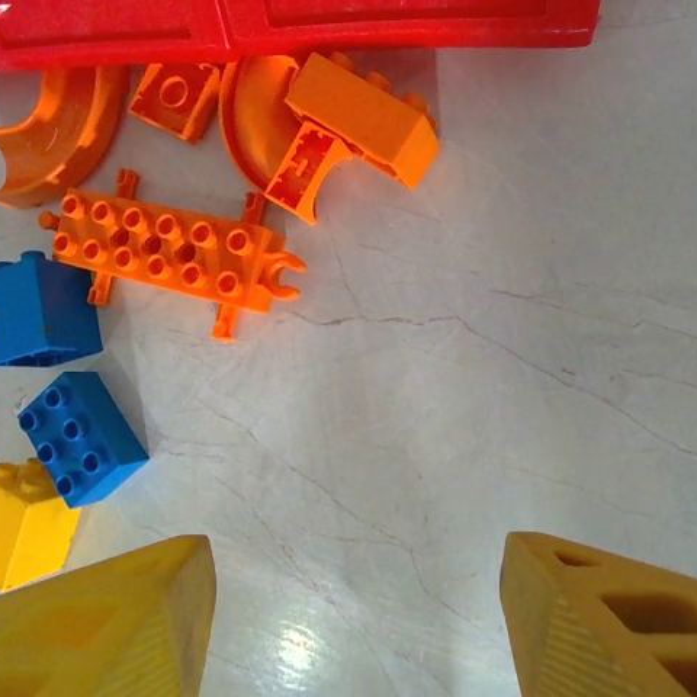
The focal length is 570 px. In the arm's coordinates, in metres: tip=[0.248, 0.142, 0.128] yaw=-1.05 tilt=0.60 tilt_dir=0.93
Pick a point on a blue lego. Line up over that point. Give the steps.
Blue lego: pixel (37, 312)
Where the gripper would land: (442, 474)
Gap right in the image: about -0.154 m
Gap up in the image: about 0.063 m
Image right, in the arm's axes = (cos(yaw), sin(yaw)) = (cos(-1.05), sin(-1.05)) = (0.498, -0.867)
Image up, in the arm's axes = (-sin(yaw), cos(yaw)) = (0.867, 0.498)
Move = gap right * image right + gap up * image up = -0.154 * (0.498, -0.867) + 0.063 * (0.867, 0.498) = (-0.022, 0.165) m
Target = tip + move = (0.248, 0.142) + (-0.022, 0.165) = (0.226, 0.307) m
Length of the move = sqrt((-0.022)^2 + 0.165^2) = 0.166 m
Already lined up (within 0.02 m)? 0.166 >= 0.02, so no
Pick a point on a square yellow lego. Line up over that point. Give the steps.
Square yellow lego: pixel (16, 526)
Where the gripper would land: (442, 474)
Gap right in the image: about -0.164 m
Gap up in the image: about -0.021 m
Image right, in the arm's axes = (cos(yaw), sin(yaw)) = (cos(-1.05), sin(-1.05)) = (0.498, -0.867)
Image up, in the arm's axes = (-sin(yaw), cos(yaw)) = (0.867, 0.498)
Move = gap right * image right + gap up * image up = -0.164 * (0.498, -0.867) + (-0.021) * (0.867, 0.498) = (-0.100, 0.132) m
Target = tip + move = (0.248, 0.142) + (-0.100, 0.132) = (0.148, 0.274) m
Length of the move = sqrt((-0.100)^2 + 0.132^2) = 0.166 m
Already lined up (within 0.02 m)? 0.166 >= 0.02, so no
